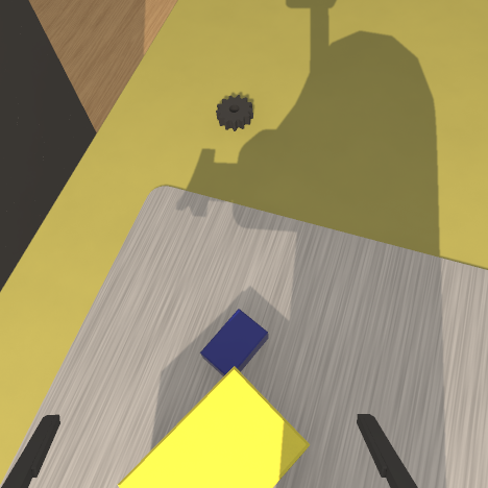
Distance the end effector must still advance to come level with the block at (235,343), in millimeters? 126 mm from the fingertips.
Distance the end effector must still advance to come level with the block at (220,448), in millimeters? 50 mm from the fingertips.
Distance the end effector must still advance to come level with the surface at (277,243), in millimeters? 191 mm from the fingertips.
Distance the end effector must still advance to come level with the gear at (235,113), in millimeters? 276 mm from the fingertips.
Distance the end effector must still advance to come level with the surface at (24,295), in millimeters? 189 mm from the fingertips.
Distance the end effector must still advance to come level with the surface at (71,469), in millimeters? 97 mm from the fingertips.
